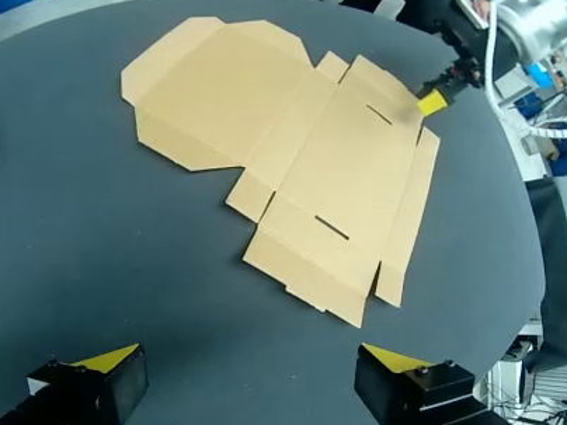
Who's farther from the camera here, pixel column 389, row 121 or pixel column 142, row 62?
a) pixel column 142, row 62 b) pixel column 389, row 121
b) pixel column 389, row 121
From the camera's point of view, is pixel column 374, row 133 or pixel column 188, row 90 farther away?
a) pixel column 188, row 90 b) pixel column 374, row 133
b) pixel column 374, row 133
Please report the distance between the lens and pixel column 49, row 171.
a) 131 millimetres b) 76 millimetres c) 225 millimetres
c) 225 millimetres
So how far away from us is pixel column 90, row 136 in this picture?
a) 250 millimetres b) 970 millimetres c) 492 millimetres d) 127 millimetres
a) 250 millimetres
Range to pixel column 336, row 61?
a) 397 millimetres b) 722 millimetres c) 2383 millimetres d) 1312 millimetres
a) 397 millimetres
